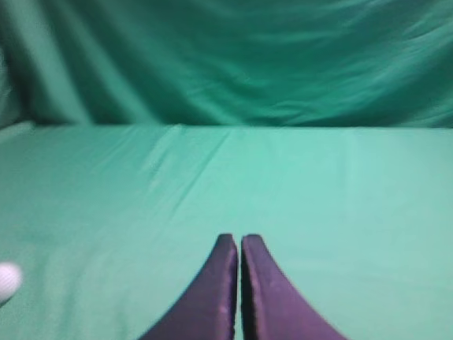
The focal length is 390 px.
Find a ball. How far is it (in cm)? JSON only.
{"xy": [1, 282], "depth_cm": 41.9}
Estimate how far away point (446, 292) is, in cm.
37.0
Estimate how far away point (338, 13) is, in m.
0.63
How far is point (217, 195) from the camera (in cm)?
56.1
